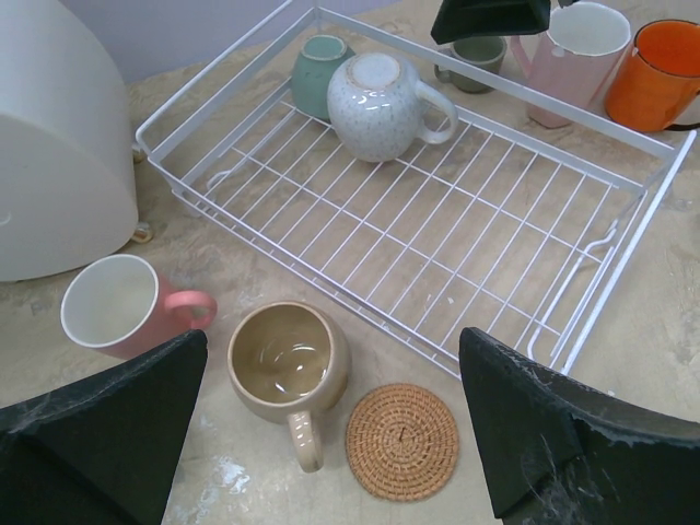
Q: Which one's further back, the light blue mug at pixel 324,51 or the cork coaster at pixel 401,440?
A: The light blue mug is farther.
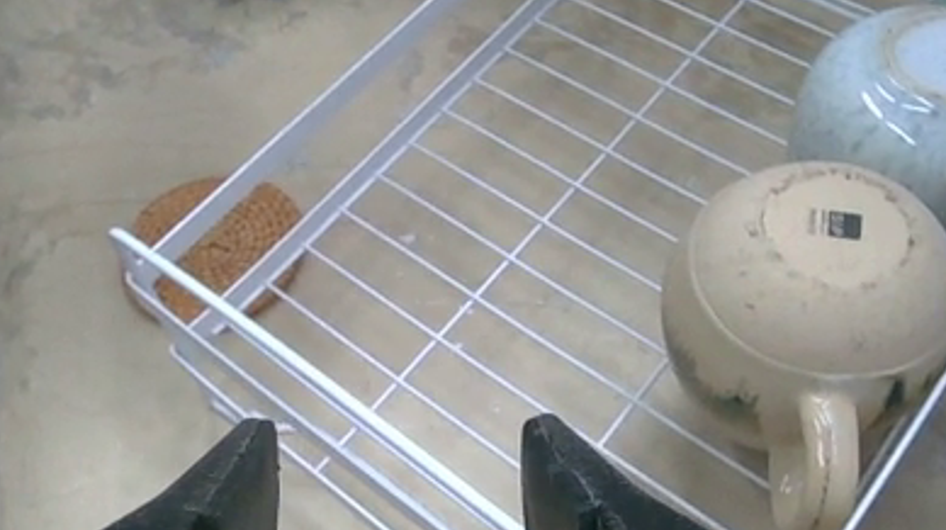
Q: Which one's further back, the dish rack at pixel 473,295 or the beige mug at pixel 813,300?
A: The dish rack is farther.
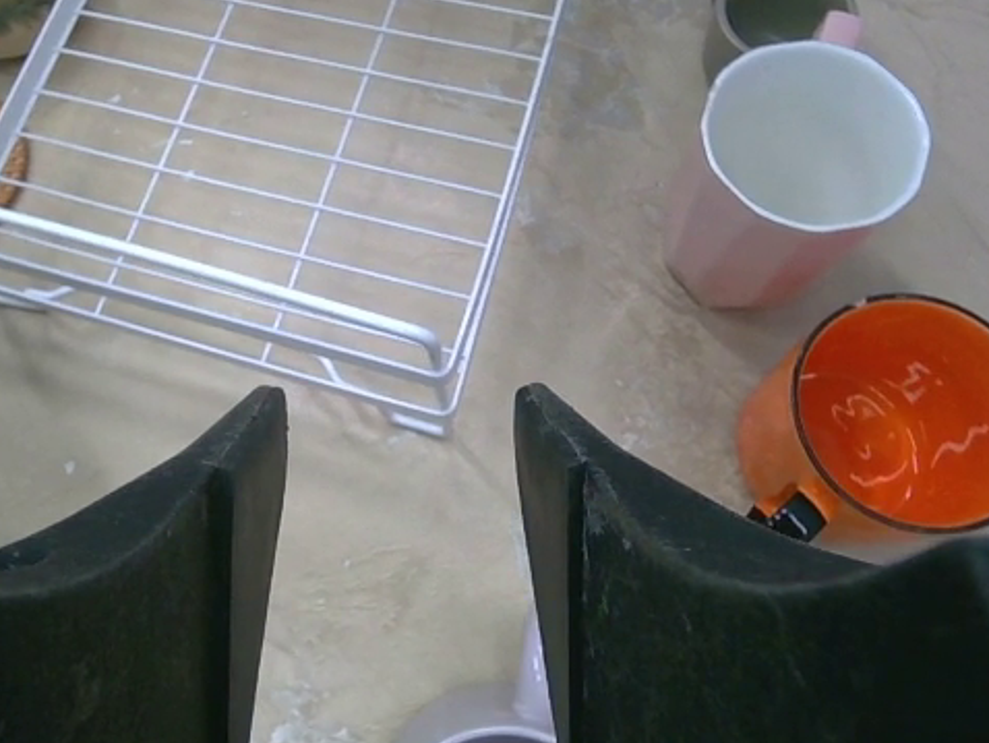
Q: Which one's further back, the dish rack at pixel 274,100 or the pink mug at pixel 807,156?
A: The dish rack is farther.
